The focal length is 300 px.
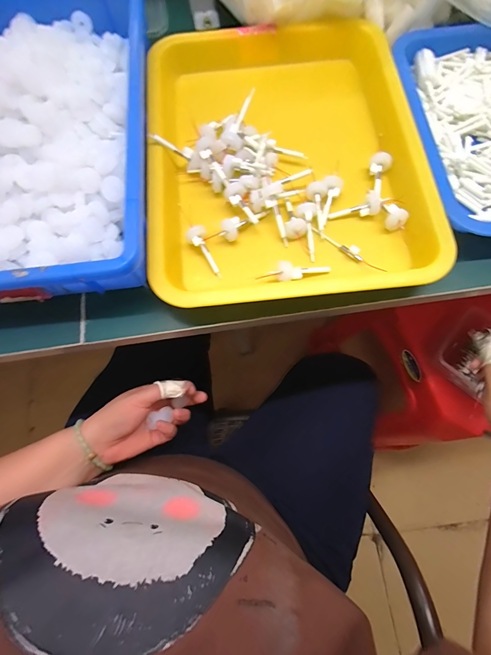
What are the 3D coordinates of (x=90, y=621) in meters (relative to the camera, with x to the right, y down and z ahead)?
(-0.094, 0.179, 0.185)

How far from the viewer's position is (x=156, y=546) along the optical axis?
0.220 meters

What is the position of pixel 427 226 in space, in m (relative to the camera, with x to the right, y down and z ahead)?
(0.163, -0.090, 0.272)

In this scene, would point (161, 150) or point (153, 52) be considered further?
point (153, 52)

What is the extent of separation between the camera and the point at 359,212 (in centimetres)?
29.9

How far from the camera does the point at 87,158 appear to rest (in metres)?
0.269

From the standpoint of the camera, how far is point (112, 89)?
0.985 feet

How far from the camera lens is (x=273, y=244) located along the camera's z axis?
29.8 cm

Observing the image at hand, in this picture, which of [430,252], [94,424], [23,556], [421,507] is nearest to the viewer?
[23,556]

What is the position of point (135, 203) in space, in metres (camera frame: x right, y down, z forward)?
(-0.089, -0.101, 0.248)

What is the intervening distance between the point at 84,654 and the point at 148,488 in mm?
121

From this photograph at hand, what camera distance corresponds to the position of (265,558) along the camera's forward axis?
228 mm

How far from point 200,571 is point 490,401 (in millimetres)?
354

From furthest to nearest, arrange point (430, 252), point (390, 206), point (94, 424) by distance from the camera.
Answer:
point (94, 424) > point (390, 206) > point (430, 252)

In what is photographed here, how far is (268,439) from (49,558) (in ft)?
1.036

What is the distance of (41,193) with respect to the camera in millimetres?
274

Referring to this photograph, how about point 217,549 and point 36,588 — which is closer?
point 36,588

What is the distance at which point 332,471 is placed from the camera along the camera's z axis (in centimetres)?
42.6

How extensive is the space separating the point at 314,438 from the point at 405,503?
0.661 metres

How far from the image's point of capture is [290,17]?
0.331m

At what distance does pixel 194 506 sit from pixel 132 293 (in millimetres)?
205
